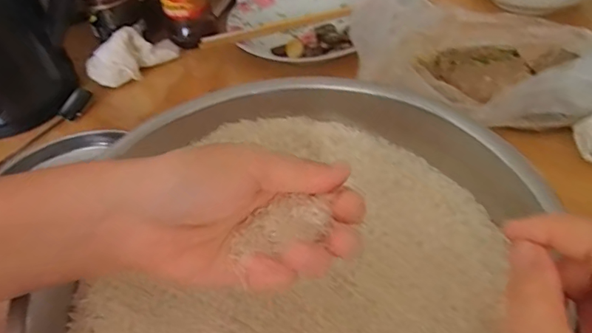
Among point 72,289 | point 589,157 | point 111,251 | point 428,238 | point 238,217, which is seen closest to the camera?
point 111,251

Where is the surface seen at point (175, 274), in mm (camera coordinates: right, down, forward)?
(-59, 53, 219)

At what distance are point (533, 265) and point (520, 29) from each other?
365 mm

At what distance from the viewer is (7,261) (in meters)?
0.204

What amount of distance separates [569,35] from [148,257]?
443mm

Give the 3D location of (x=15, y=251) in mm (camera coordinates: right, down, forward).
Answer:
(-128, 39, 203)

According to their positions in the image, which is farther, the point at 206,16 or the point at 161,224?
the point at 206,16

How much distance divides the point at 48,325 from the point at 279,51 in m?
0.405

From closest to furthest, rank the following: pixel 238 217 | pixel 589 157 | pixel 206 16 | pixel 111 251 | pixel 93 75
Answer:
pixel 111 251, pixel 238 217, pixel 589 157, pixel 93 75, pixel 206 16

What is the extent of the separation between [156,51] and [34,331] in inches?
16.25

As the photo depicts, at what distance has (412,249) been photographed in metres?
0.306

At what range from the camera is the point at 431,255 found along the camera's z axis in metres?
0.297

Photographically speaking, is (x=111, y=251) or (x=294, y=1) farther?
(x=294, y=1)

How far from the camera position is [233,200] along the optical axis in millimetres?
212

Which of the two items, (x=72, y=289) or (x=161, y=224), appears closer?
(x=161, y=224)

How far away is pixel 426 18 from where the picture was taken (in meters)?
0.509

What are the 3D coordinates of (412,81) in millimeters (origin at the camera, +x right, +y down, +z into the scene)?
(116, -85, 476)

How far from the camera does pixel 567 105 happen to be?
39.7cm

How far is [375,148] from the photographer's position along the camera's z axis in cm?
34.2

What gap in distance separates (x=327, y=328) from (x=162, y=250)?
0.364 feet

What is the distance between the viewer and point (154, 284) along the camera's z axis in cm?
27.8

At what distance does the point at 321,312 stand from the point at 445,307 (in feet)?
0.238

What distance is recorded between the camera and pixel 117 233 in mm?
210
